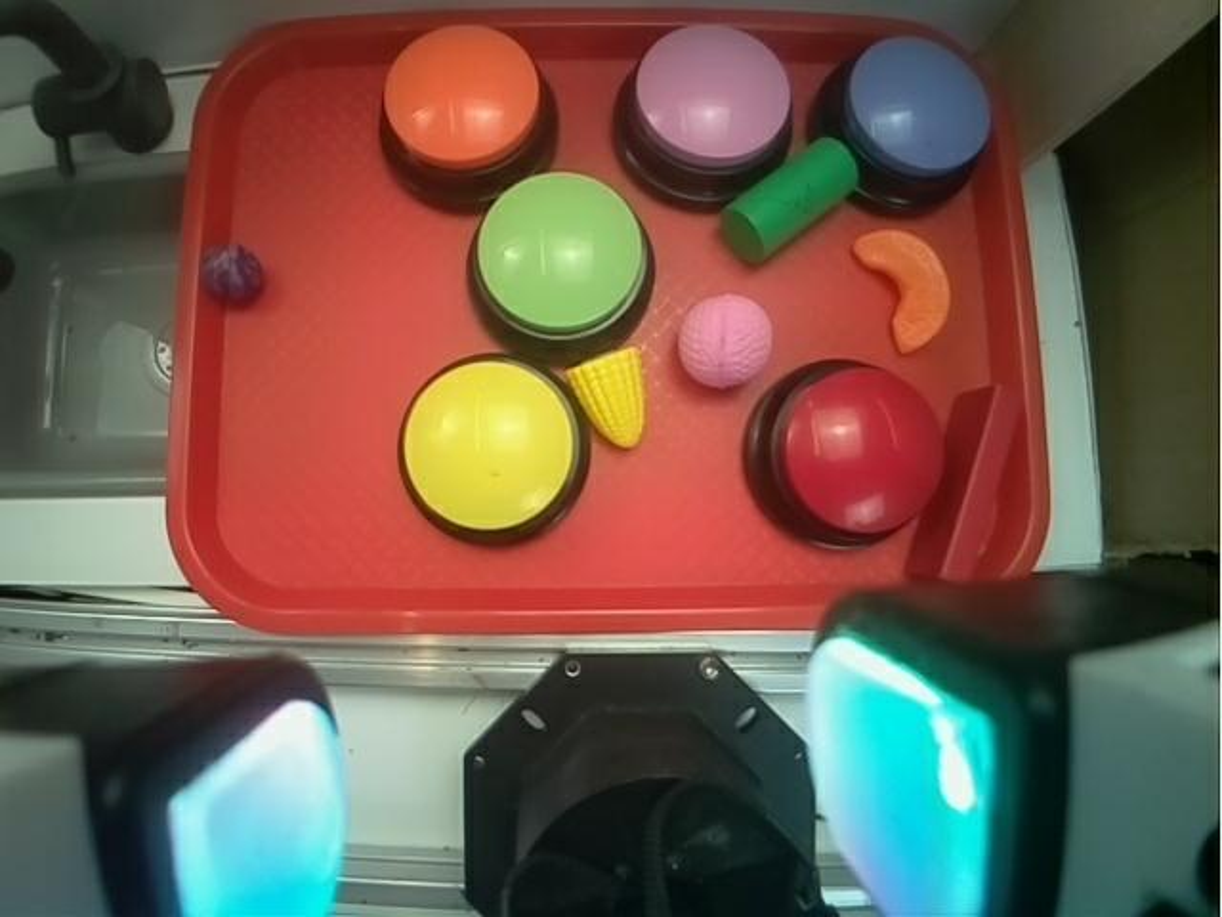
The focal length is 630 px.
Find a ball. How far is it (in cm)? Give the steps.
Position in the image: (230, 272)
Edge pixels: (201, 275), (264, 275)
Size in the image = 264 - 201 = 63 px
Real size ≈ 2.7 cm
Distance = focal length × real size / size in the image = 630 × 2.7 / 63 = 27.0 cm
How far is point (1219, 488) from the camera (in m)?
0.25
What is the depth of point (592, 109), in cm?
30.7
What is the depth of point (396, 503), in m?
0.29
